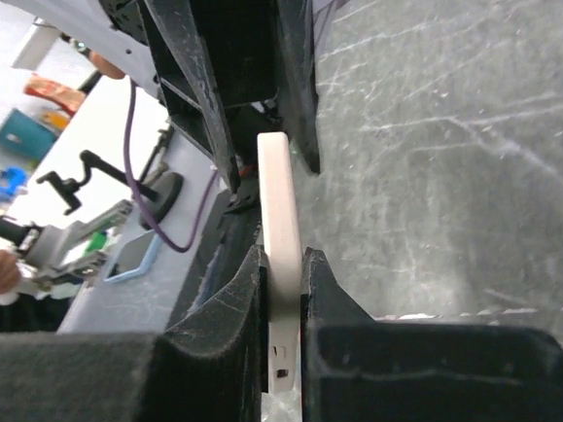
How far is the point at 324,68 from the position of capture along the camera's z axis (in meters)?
0.560

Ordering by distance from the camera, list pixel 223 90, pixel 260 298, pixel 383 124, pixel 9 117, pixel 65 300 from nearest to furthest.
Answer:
pixel 260 298
pixel 223 90
pixel 383 124
pixel 65 300
pixel 9 117

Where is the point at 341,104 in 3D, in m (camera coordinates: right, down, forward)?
(0.068, -0.120, 0.468)

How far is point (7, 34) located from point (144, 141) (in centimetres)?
230.1

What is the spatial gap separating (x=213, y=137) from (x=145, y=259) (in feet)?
1.671

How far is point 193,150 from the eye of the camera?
795mm

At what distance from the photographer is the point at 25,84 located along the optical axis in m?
2.695

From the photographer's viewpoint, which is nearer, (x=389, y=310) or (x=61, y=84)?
(x=389, y=310)

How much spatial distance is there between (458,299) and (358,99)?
269mm

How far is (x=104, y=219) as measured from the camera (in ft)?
3.164

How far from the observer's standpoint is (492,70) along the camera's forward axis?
1.031ft

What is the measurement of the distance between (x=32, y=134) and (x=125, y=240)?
7.330 ft

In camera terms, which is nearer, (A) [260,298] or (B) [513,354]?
(B) [513,354]

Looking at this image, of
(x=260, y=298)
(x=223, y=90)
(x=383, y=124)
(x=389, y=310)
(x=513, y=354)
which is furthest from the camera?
(x=383, y=124)

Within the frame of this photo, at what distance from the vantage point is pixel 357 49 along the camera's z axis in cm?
51.5

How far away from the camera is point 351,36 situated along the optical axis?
549mm

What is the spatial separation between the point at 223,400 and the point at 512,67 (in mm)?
332

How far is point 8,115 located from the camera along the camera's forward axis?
8.532ft

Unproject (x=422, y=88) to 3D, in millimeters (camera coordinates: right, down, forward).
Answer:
(127, -110, 370)

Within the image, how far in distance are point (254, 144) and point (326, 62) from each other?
6.26 inches

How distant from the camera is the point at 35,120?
2.679 metres

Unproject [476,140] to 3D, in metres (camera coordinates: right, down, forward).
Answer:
(0.139, -0.050, 0.290)

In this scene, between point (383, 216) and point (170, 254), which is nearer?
point (383, 216)
